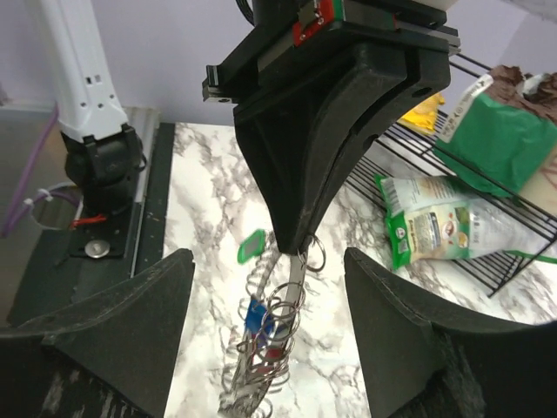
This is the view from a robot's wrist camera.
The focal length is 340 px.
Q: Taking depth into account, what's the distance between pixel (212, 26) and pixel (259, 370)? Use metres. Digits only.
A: 0.623
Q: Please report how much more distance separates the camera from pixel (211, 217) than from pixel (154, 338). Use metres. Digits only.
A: 0.450
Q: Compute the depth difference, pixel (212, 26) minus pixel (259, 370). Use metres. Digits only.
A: 0.434
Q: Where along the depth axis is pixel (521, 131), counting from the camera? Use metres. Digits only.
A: 0.435
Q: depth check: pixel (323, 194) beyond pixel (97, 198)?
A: No
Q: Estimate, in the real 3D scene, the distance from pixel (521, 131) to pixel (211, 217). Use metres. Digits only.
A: 0.453
